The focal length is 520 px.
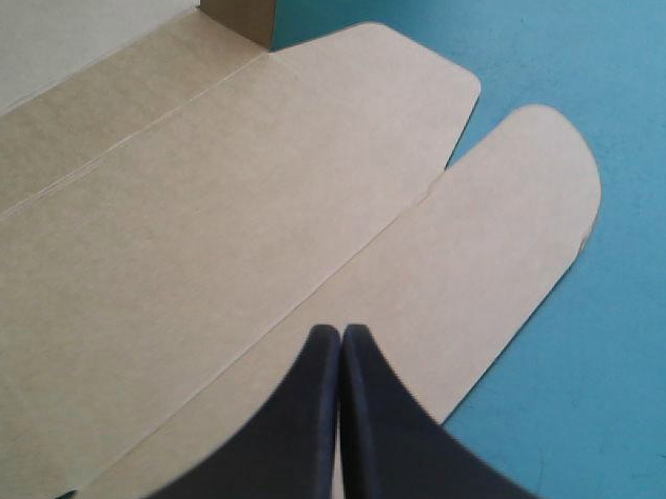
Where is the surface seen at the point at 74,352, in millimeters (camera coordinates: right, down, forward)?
(-136, 54, 279)

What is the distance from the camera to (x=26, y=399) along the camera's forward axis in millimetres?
264

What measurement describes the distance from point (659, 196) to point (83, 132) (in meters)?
0.399

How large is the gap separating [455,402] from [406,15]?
1.167 ft

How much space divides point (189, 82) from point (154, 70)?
35mm

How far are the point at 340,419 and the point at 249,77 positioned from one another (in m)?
0.356

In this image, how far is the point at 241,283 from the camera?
30.4 cm

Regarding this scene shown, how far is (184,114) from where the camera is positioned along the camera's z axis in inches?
15.17

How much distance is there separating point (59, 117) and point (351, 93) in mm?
219

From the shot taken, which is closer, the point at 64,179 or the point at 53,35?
the point at 64,179

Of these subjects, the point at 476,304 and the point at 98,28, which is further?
the point at 98,28

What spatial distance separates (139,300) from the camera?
0.296 m

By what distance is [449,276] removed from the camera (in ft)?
1.015

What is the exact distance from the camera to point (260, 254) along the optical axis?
12.43 inches

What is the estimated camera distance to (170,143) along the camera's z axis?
1.206 ft

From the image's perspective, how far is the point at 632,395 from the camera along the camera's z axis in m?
0.270

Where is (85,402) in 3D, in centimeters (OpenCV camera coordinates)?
(-12.2, 7.6, 26.4)

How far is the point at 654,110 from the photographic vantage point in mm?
395

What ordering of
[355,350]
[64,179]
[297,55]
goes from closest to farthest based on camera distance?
1. [355,350]
2. [64,179]
3. [297,55]

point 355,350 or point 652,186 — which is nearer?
point 355,350

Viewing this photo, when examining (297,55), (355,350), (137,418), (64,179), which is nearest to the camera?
(355,350)

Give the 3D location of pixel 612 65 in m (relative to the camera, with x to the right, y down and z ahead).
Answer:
(0.231, -0.152, 0.427)

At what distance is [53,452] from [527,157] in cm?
33.3
